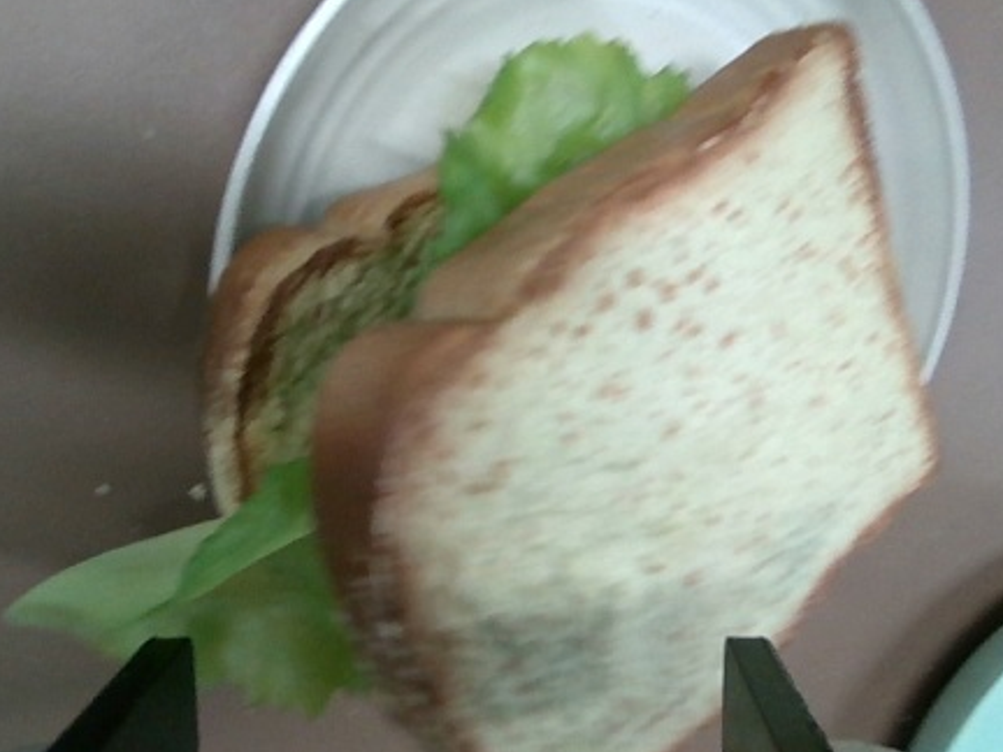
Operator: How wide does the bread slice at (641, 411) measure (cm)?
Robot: around 11.6cm
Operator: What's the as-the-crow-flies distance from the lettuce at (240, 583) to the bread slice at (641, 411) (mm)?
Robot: around 73mm
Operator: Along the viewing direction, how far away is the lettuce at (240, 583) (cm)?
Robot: around 15.1cm
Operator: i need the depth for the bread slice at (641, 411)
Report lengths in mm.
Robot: around 146mm
